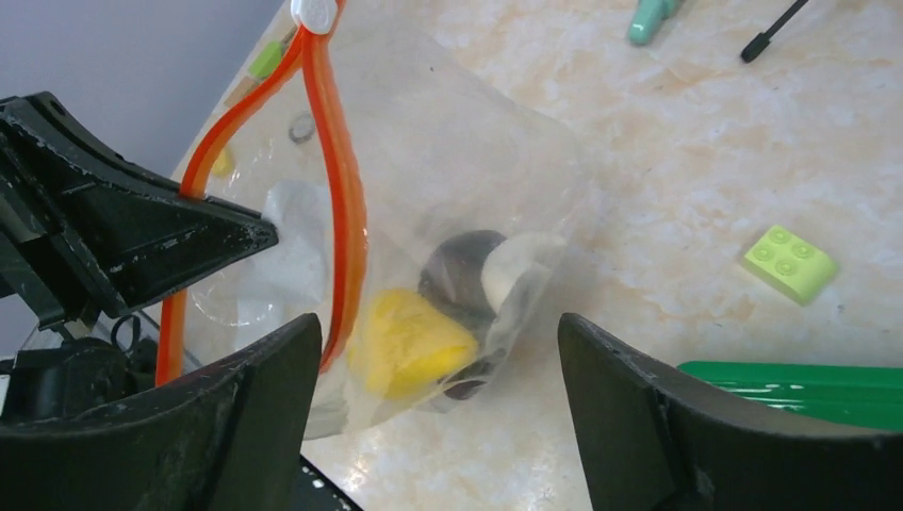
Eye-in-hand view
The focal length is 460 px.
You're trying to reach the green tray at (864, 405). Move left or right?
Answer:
Right
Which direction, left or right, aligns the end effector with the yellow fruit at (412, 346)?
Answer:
Left
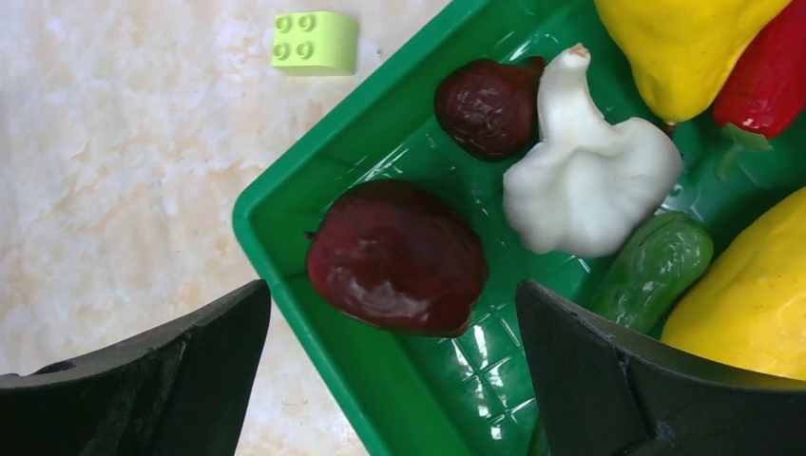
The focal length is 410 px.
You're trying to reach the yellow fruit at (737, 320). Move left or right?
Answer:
Right
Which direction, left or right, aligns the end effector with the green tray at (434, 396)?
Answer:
Right
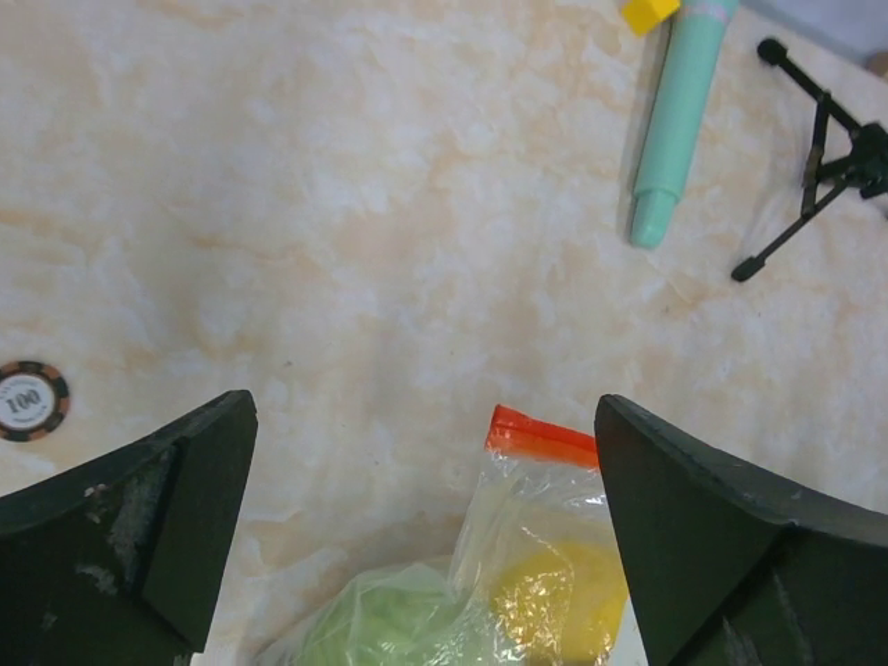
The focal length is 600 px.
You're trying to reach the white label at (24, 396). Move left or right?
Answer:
Left
